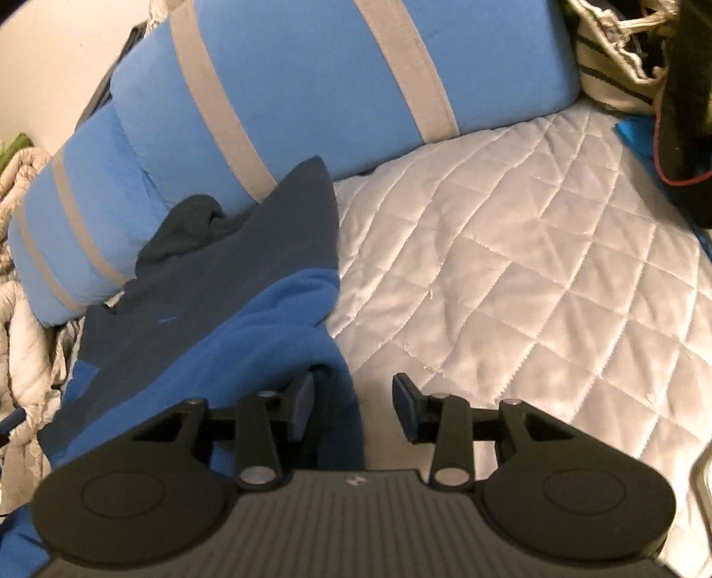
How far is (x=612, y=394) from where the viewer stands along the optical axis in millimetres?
130

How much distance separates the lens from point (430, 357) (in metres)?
0.21

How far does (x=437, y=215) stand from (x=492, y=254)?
6.2 cm

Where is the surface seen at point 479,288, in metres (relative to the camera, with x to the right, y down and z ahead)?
(0.083, -0.009, 0.210)

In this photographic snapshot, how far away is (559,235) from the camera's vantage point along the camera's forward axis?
19.8 centimetres

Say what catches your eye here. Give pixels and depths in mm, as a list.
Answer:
- pale quilted cover (533, 289): 190 mm

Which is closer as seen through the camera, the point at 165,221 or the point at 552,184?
the point at 552,184

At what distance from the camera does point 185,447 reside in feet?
0.21

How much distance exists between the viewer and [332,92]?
0.974 ft

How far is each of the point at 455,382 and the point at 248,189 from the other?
0.34 meters

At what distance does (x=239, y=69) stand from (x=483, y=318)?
352 millimetres

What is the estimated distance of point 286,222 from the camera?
0.29 metres

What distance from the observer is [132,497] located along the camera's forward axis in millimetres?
43

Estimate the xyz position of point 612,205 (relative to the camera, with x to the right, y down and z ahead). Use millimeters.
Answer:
(199, -74, 190)

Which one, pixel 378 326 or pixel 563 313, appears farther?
pixel 378 326

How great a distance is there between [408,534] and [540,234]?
0.731 ft

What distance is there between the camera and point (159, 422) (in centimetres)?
7.5

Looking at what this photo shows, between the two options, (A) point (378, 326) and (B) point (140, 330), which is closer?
(A) point (378, 326)
